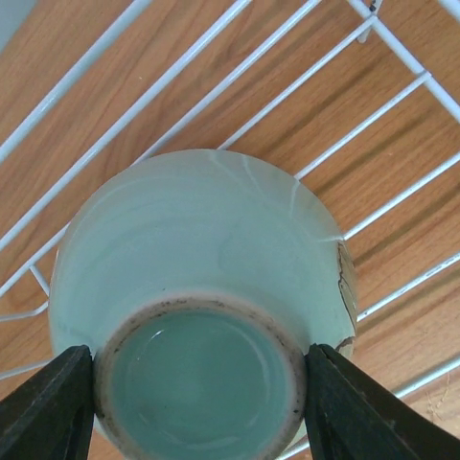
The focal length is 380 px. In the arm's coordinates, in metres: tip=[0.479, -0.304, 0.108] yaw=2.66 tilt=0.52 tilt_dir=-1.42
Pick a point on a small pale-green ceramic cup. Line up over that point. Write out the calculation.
Small pale-green ceramic cup: pixel (202, 267)
Where the gripper would land: (197, 368)
Offset right in the picture ≈ 0.003 m
Offset up in the picture ≈ 0.026 m
Picture right, in the arm's axes = (cos(yaw), sin(yaw)) = (cos(2.66), sin(2.66)) = (-0.886, 0.463)
Picture up, in the arm's axes = (-sin(yaw), cos(yaw)) = (-0.463, -0.886)
Move = offset right · picture right + offset up · picture up = 0.003 · (-0.886, 0.463) + 0.026 · (-0.463, -0.886) = (-0.015, -0.022) m
New position = tip + move = (0.479, -0.304) + (-0.015, -0.022) = (0.464, -0.326) m
Distance to move = √((-0.015)² + (-0.022)²) = 0.027 m
Already lined up (within 0.02 m)? 0.027 ≥ 0.02, so no
